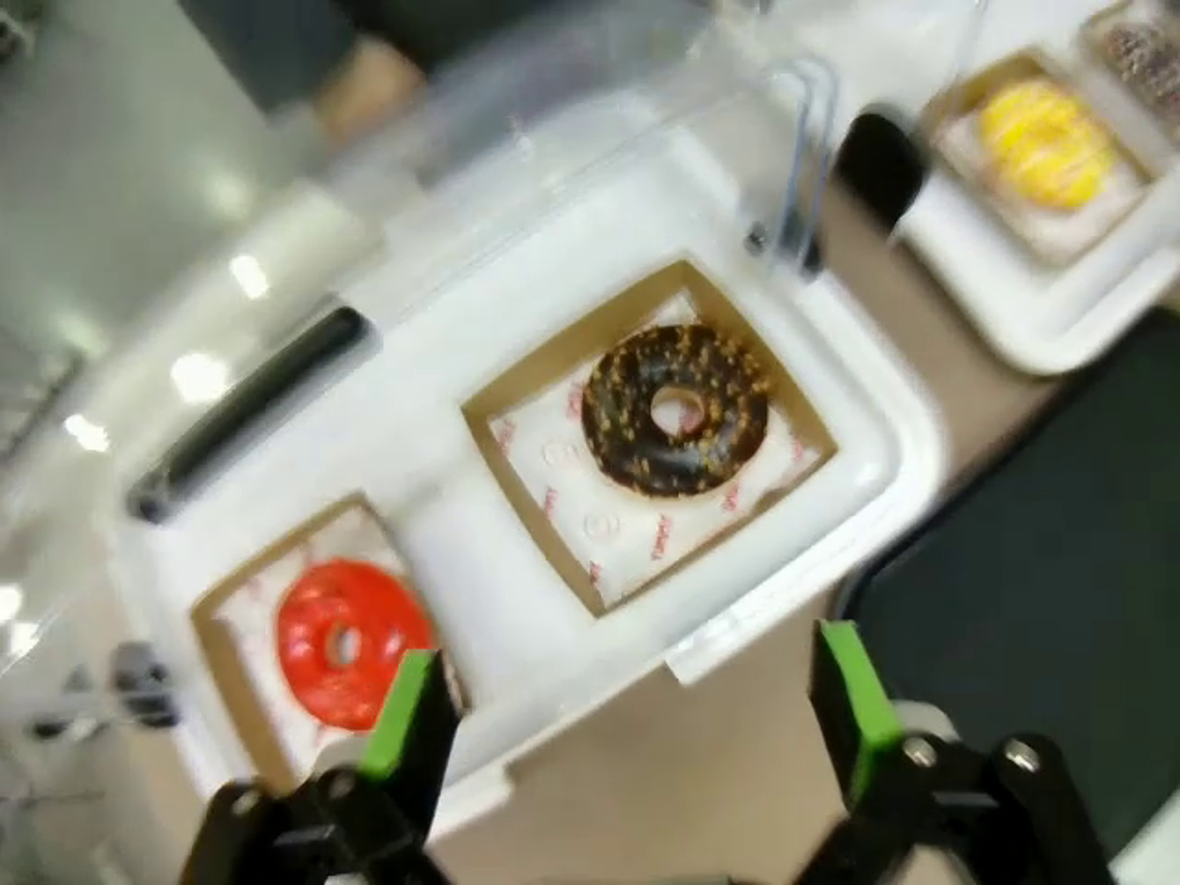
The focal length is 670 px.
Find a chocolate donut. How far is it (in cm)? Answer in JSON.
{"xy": [686, 360], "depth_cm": 32.8}
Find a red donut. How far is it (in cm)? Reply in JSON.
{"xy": [345, 622], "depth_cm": 31.8}
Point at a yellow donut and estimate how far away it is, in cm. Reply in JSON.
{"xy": [1051, 152], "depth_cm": 31.9}
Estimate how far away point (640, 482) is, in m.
0.322
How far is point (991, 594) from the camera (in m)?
0.313
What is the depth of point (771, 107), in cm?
37.9
